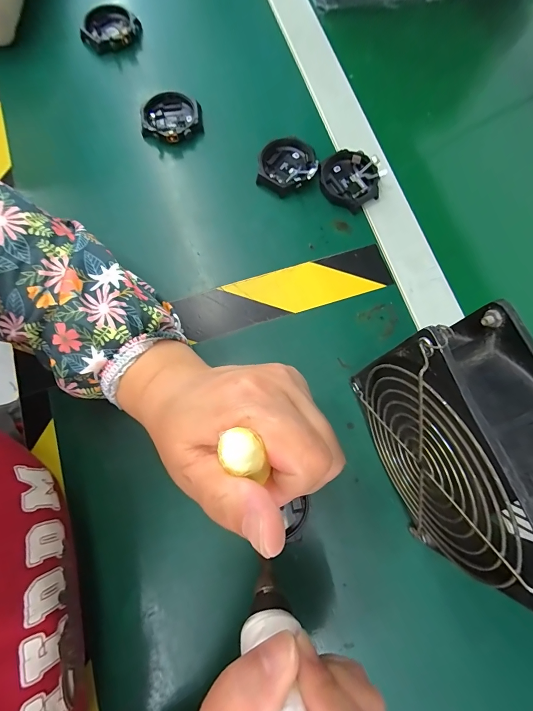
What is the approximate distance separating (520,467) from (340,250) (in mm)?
206

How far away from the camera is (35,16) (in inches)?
13.58

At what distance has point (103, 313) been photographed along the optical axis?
182 millimetres

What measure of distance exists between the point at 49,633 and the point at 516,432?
227 mm

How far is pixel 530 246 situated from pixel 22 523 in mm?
1091

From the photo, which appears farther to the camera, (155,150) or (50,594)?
(155,150)

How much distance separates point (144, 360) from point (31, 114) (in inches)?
18.07

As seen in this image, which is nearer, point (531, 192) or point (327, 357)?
point (327, 357)

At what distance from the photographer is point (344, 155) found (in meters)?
0.29

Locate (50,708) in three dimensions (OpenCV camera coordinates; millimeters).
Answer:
(-99, 162, 150)

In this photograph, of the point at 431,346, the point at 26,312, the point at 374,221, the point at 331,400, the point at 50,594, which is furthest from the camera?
the point at 374,221

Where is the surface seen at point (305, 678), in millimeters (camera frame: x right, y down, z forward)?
(15, 122, 124)

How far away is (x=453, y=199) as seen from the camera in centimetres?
81.7

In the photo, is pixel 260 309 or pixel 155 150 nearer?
pixel 260 309

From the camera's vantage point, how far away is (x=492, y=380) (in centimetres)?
13.8

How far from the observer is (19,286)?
18.6cm

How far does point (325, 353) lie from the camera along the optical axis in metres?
0.26

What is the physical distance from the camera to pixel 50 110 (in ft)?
1.40

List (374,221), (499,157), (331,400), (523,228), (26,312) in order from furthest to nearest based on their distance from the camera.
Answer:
(523,228) → (499,157) → (374,221) → (331,400) → (26,312)

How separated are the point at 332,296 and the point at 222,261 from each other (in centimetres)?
9.5

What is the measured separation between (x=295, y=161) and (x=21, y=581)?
1.137ft

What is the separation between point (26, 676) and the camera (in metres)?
0.15

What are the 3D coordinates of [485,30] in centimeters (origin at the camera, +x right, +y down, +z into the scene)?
(29.2, -43.5, 43.9)
